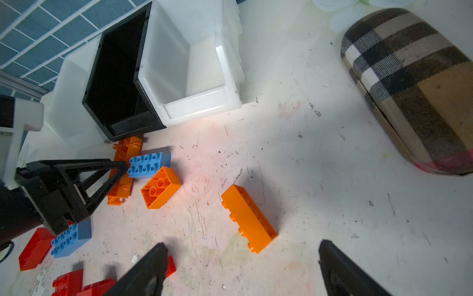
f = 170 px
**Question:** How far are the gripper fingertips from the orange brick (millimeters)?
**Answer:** 70 millimetres

